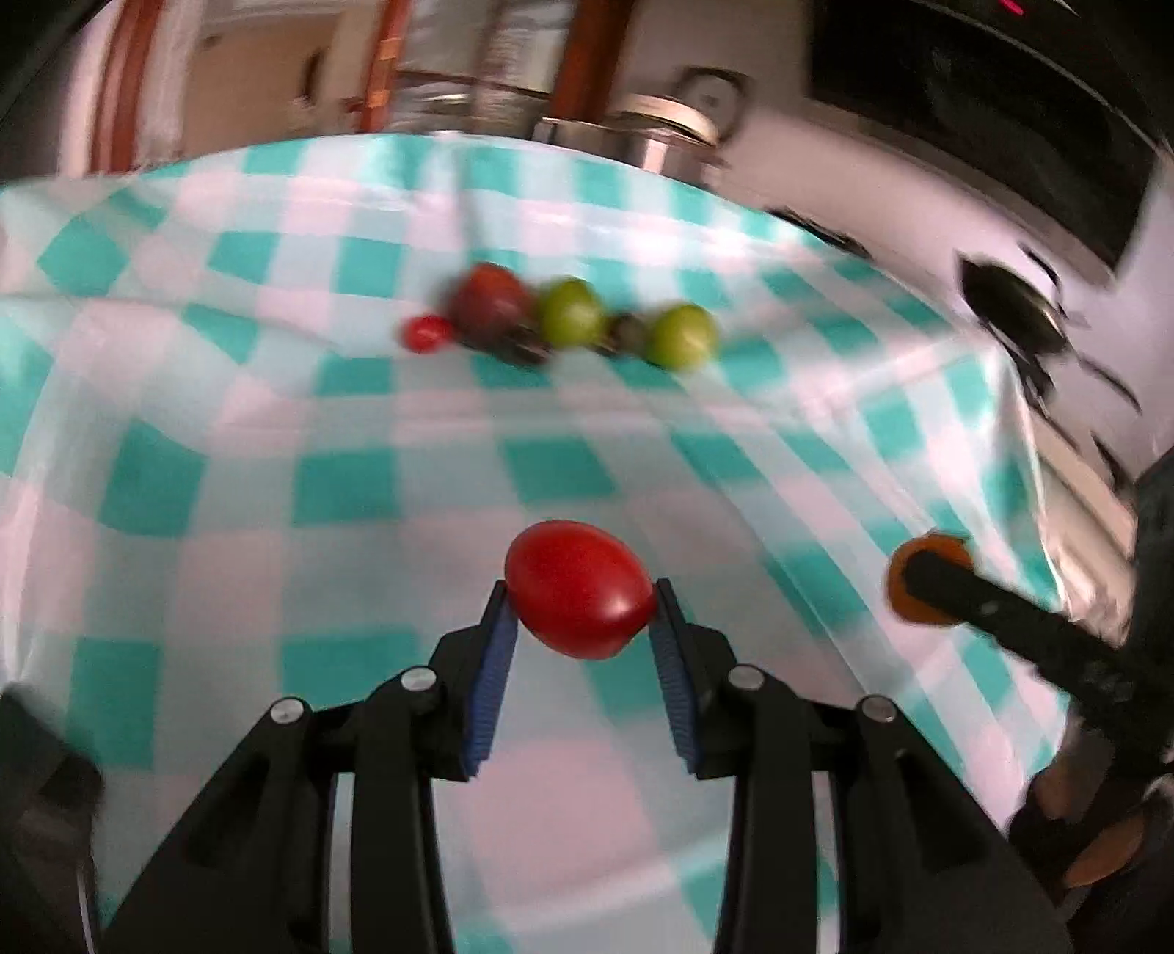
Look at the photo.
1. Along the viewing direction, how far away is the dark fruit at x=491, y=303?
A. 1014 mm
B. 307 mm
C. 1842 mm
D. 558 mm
B
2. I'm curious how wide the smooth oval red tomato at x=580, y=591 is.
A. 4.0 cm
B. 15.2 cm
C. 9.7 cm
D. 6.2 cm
A
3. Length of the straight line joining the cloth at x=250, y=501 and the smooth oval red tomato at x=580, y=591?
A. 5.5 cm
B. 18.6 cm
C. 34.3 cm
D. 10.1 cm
B
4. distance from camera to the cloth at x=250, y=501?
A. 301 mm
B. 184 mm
B
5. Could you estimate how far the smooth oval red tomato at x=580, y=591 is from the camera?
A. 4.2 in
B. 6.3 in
A
